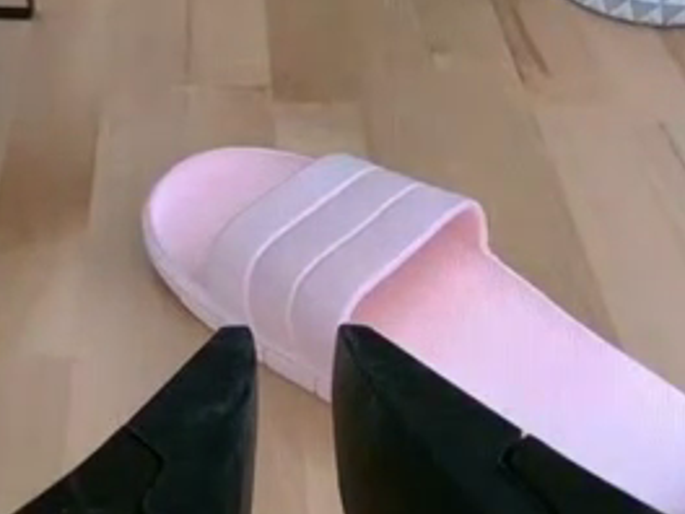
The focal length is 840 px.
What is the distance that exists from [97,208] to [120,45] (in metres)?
0.126

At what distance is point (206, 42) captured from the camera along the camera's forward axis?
48.0 cm

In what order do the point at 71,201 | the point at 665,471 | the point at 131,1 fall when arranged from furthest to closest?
the point at 131,1
the point at 71,201
the point at 665,471

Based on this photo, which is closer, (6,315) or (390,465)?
(390,465)

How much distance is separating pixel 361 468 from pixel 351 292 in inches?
8.42

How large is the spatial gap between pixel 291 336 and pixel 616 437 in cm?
12.2

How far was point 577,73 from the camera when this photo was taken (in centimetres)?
49.4

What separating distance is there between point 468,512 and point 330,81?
0.420 meters

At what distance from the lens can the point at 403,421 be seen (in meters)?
0.079

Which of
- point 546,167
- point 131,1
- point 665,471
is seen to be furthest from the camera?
point 131,1

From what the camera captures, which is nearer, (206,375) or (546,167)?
(206,375)

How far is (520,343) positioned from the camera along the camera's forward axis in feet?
1.126

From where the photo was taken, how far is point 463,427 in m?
0.079

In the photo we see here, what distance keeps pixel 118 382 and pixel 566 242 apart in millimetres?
218

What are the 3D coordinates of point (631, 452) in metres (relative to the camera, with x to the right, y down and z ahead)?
(0.101, 0.069, 0.319)

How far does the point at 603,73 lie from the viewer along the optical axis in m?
0.497

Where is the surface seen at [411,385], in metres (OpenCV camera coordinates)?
(0.007, 0.013, 0.089)

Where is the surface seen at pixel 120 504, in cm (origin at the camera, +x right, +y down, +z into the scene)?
(-1.6, 1.8, 6.0)

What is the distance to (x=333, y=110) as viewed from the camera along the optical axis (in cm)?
45.5

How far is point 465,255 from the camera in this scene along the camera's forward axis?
352 mm

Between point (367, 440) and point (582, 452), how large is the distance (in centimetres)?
24.8

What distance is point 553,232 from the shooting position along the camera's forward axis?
0.418 m
